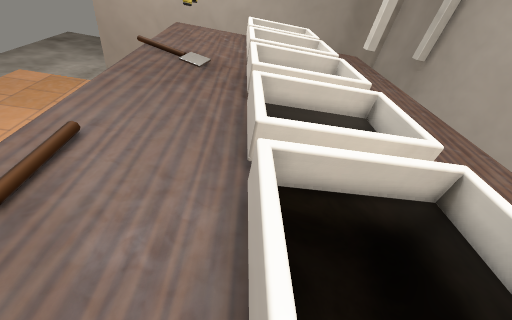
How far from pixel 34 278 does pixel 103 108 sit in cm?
39.8

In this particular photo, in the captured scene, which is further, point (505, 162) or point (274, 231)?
point (505, 162)

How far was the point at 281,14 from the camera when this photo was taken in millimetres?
2325

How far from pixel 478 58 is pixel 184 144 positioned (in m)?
2.00

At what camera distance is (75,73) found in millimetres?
2359

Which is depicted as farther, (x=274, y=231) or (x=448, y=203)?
(x=448, y=203)

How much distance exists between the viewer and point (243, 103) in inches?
27.63

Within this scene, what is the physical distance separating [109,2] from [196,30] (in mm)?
1554

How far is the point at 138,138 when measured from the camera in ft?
1.58

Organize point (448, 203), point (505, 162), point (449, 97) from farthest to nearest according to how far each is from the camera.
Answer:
point (449, 97) > point (505, 162) > point (448, 203)

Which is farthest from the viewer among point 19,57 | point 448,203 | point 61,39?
point 61,39

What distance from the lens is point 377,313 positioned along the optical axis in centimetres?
24.8

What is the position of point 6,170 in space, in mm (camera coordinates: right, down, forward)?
(-387, 16, 363)

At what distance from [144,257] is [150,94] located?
48.2cm

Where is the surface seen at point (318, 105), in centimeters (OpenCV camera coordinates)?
(16.9, -14.7, 63.1)

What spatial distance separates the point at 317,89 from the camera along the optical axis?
23.72 inches

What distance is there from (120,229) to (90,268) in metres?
0.06

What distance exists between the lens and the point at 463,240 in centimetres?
35.4

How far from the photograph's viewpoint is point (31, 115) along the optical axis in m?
1.70

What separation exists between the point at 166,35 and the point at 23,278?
117.2cm

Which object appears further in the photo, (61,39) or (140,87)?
(61,39)

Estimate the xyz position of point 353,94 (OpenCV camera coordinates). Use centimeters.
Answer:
(25.6, -17.2, 61.4)

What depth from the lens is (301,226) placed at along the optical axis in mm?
320
